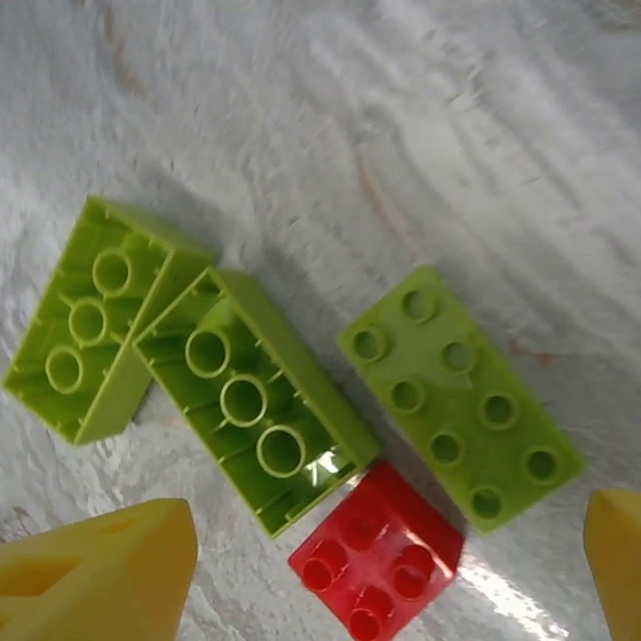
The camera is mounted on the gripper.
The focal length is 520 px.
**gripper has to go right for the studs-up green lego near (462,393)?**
yep

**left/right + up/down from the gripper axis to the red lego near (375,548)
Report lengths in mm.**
3 millimeters to the left / 32 millimeters down

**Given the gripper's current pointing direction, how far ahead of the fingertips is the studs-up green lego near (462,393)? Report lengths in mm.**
approximately 40 millimeters

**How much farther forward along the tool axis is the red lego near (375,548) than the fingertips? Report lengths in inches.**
approximately 0.8 inches

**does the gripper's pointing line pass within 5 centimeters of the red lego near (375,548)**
yep

